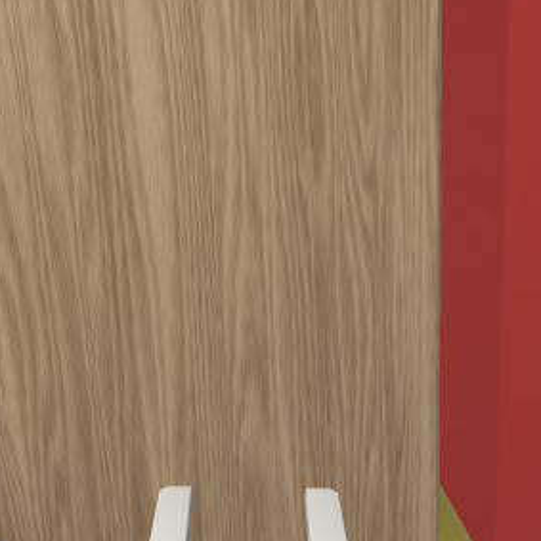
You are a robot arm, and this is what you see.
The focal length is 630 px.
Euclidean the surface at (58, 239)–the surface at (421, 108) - 14.6cm
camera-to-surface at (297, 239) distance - 24.4cm
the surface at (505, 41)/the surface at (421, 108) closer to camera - the surface at (421, 108)
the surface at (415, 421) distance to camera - 25.8cm
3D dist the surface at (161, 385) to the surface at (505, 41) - 89.1cm
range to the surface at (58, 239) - 24.1cm
